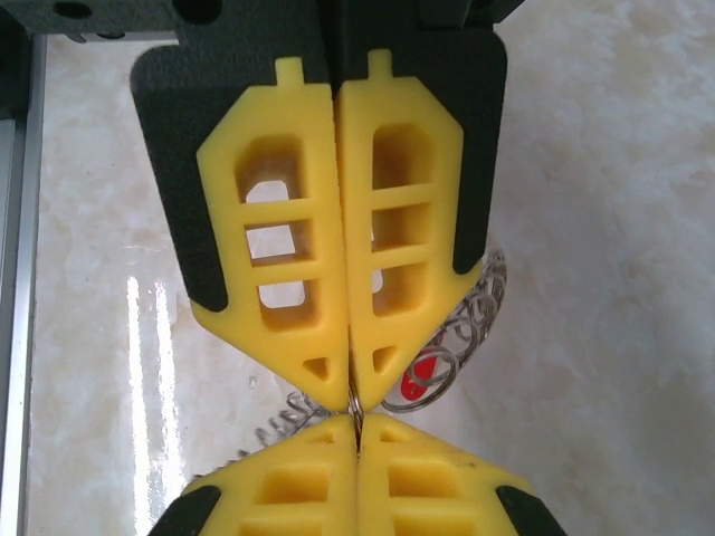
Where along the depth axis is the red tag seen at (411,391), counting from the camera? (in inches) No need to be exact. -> 10 in
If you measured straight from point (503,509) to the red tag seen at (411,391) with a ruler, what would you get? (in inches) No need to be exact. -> 8 in
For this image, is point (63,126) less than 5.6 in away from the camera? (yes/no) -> No
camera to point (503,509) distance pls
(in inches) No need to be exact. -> 2 in
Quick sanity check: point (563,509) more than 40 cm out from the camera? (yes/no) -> No
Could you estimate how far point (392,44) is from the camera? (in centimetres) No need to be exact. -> 6 cm
